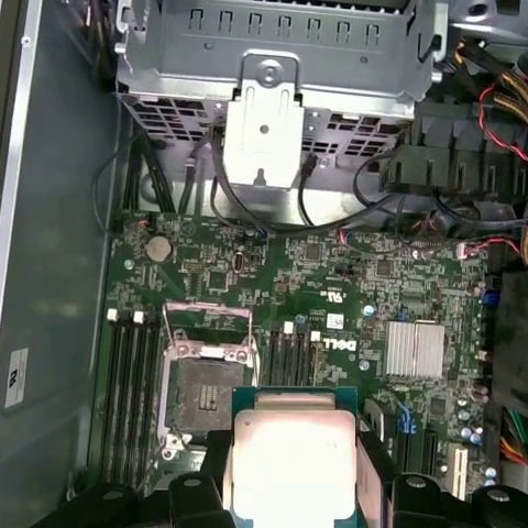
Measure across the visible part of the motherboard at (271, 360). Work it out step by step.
Actual span ≈ 30.5 cm
Endpoints: (99, 348), (481, 375)
Span in pixels = √((481 − 99)² + (375 − 348)²) = 383 px
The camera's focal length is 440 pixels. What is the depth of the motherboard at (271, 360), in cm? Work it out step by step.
Distance from the camera = focal length × actual span ÷ span in pixels = 440 × 30.5 ÷ 383 = 35.0 cm
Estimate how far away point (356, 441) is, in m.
0.151
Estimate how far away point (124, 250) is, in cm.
35.2
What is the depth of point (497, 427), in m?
0.323
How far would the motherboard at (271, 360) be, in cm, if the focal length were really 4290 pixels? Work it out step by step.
Distance from the camera = focal length × actual span ÷ span in pixels = 4290 × 30.5 ÷ 383 = 341.6 cm
